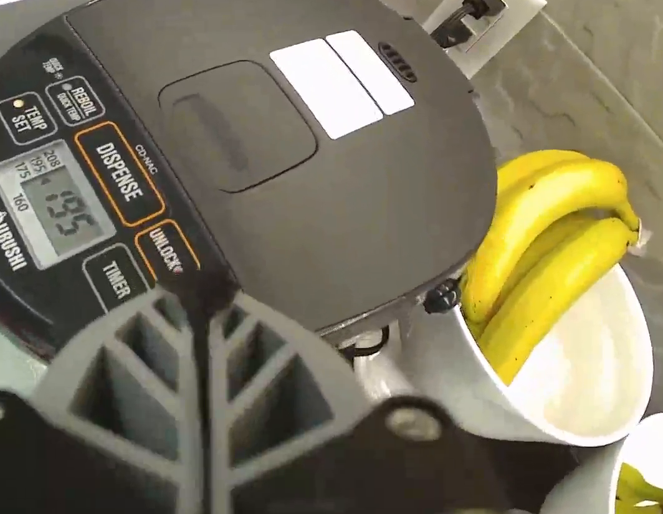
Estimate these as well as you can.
Operator: Which is the far one, pixel (633, 160) or pixel (63, 326)?
Robot: pixel (633, 160)
Operator: Could you tell me how far apart pixel (499, 278) and pixel (517, 195) really are in cm?
Robot: 6.4
Operator: Pixel (556, 20) is how far from the camera in cm?
Robot: 54.7
Operator: Could you tell me how far apart pixel (268, 127) and pixel (58, 63) really are in cm?
Robot: 9.5
Operator: Find the depth of pixel (517, 195). [cm]
Robot: 48.8
Operator: Camera distance of pixel (58, 63) in cm?
Robot: 22.8
Operator: Between pixel (556, 20) and pixel (63, 326), what's the distance in cm?
Robot: 51.8
